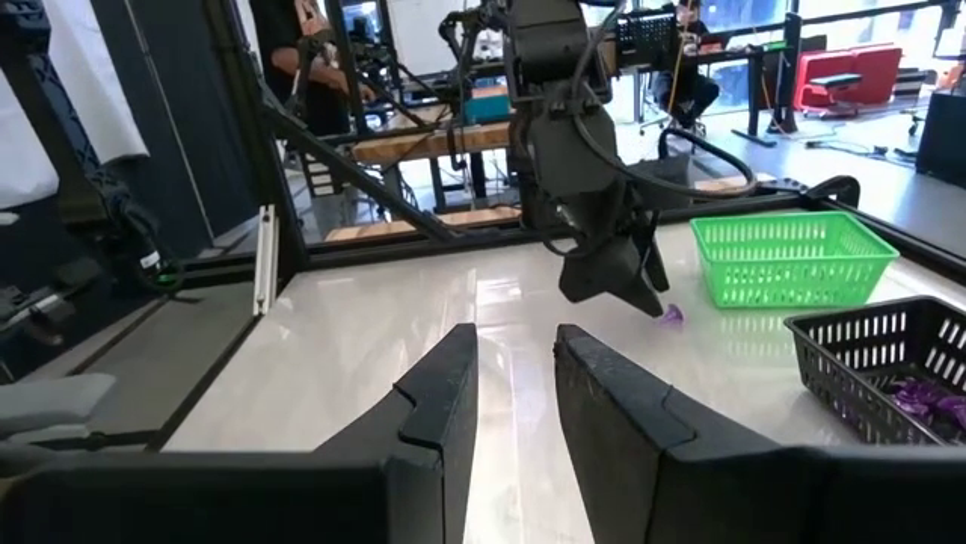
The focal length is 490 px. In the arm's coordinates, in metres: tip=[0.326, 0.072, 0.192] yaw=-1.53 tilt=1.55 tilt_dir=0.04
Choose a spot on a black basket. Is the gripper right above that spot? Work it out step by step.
Black basket: pixel (870, 346)
Where the gripper would land: below the image
Error right in the image ≈ 0.253 m
Error up in the image ≈ 0.215 m
Image right, in the arm's axes = (cos(yaw), sin(yaw)) = (cos(-1.53), sin(-1.53)) = (0.041, -0.999)
Image up, in the arm's axes = (-sin(yaw), cos(yaw)) = (0.999, 0.041)
Move = error right × image right + error up × image up = 0.253 × (0.041, -0.999) + 0.215 × (0.999, 0.041) = (0.225, -0.244) m
New position = tip + move = (0.326, 0.072) + (0.225, -0.244) = (0.551, -0.172) m
Distance to move = √(0.225² + (-0.244)²) = 0.332 m
Lined up (within 0.02 m)? 0.332 ≥ 0.02, so no
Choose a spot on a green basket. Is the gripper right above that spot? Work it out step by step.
Green basket: pixel (773, 265)
Where the gripper would land: below the image
Error right in the image ≈ 0.233 m
Error up in the image ≈ 0.311 m
Image right, in the arm's axes = (cos(yaw), sin(yaw)) = (cos(-1.53), sin(-1.53)) = (0.041, -0.999)
Image up, in the arm's axes = (-sin(yaw), cos(yaw)) = (0.999, 0.041)
Move = error right × image right + error up × image up = 0.233 × (0.041, -0.999) + 0.311 × (0.999, 0.041) = (0.320, -0.220) m
New position = tip + move = (0.326, 0.072) + (0.320, -0.220) = (0.646, -0.148) m
Distance to move = √(0.320² + (-0.220)²) = 0.388 m
Lined up (within 0.02 m)? 0.388 ≥ 0.02, so no
